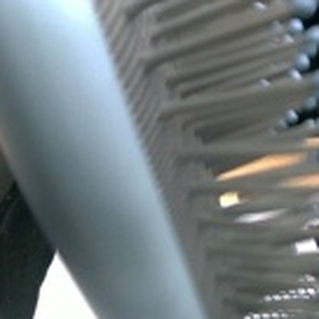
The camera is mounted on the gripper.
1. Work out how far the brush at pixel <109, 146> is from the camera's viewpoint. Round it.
6 cm
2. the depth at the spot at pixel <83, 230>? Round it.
6 cm
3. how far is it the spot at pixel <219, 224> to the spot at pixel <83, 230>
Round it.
2 cm
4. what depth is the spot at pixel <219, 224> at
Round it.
7 cm
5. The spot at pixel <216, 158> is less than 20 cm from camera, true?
yes
